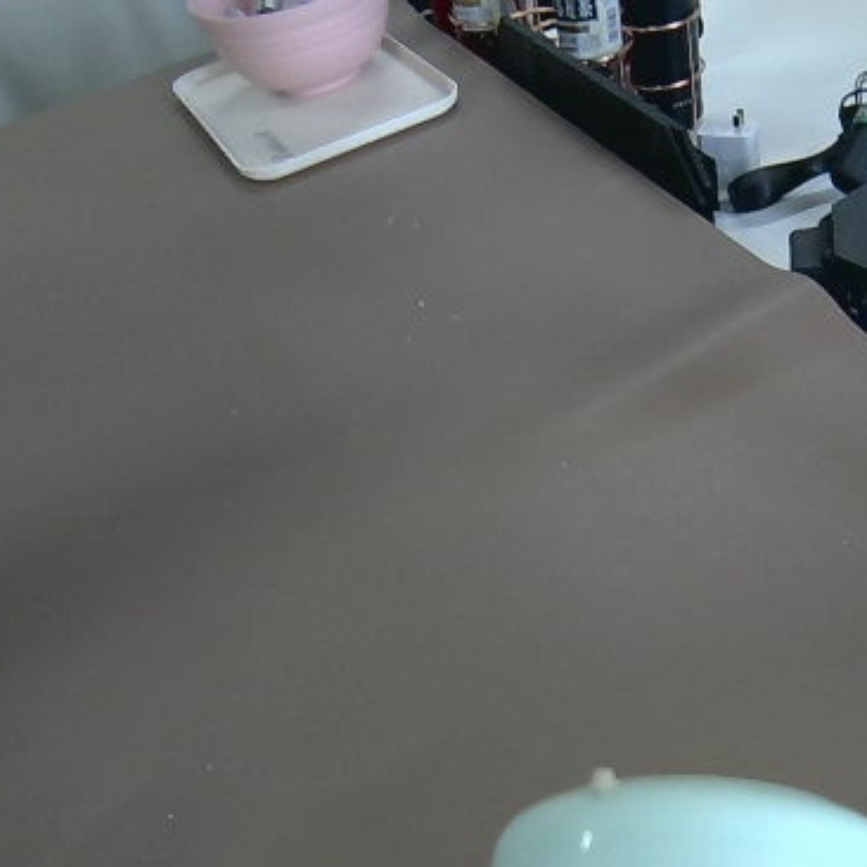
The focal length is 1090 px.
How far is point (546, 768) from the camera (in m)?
0.506
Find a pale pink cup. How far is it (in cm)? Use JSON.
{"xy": [306, 48], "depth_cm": 102.6}
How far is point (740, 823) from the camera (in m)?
0.133
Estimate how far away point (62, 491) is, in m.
0.712
